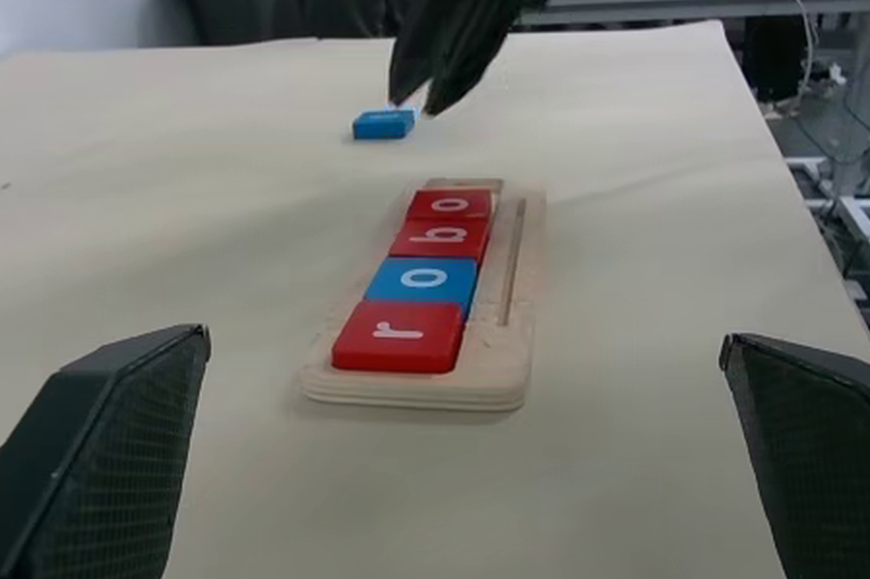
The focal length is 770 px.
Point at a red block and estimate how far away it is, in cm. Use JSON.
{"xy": [386, 335], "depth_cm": 22.4}
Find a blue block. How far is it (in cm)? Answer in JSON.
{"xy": [403, 277], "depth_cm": 25.7}
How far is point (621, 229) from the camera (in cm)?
30.6
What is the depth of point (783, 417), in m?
0.088
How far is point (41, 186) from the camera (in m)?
0.419
